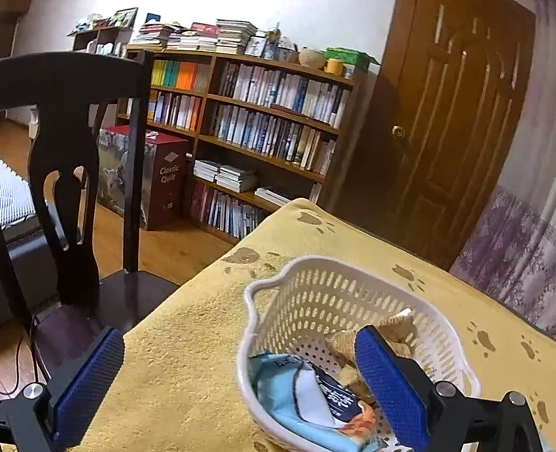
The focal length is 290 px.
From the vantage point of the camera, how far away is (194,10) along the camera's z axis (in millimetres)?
1615

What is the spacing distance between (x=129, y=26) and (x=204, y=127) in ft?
4.65

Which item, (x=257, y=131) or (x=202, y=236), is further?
(x=202, y=236)

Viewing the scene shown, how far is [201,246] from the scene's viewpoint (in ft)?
5.57

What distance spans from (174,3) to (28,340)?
233.8 centimetres

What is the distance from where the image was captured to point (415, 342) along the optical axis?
8.95 inches

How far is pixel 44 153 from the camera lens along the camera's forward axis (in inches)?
14.98

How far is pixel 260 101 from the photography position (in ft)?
5.00

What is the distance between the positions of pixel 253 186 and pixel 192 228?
0.48 metres

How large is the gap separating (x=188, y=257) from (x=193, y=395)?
1.47 m

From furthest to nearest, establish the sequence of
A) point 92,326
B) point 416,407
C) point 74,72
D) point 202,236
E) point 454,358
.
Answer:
point 202,236 → point 92,326 → point 74,72 → point 454,358 → point 416,407

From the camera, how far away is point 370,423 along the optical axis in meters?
0.12

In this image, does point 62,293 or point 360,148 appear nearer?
point 62,293

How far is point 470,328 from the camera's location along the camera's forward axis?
0.35 m

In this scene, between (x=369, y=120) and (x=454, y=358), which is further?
(x=369, y=120)

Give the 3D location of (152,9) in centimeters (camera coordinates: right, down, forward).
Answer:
(-92.3, -180.3, 172.1)

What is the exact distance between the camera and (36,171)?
1.227 feet

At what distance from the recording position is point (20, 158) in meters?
2.00

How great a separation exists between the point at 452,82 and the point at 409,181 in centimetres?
64.1

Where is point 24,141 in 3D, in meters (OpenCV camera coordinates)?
(-2.980, -1.124, 2.414)

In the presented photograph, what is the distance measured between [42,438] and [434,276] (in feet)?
1.71

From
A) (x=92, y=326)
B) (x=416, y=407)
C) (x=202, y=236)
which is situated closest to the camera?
(x=416, y=407)

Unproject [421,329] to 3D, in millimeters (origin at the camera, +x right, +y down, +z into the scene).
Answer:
(132, 89, 228)
